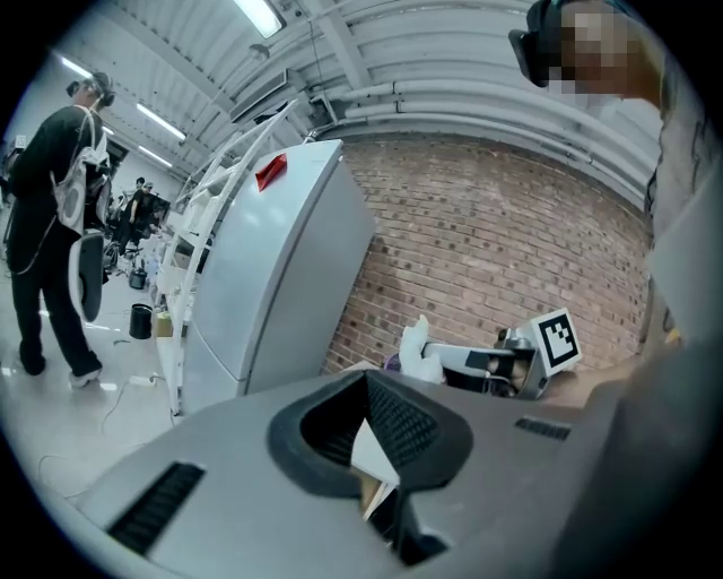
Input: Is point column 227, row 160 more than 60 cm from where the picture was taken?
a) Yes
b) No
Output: a) Yes
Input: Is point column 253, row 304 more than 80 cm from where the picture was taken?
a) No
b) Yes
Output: a) No
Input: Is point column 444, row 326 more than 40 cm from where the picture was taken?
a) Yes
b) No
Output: a) Yes
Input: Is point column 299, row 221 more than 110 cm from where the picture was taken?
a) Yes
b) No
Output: b) No
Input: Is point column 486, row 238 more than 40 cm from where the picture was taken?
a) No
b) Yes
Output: b) Yes
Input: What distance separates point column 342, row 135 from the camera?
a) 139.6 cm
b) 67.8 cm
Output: a) 139.6 cm
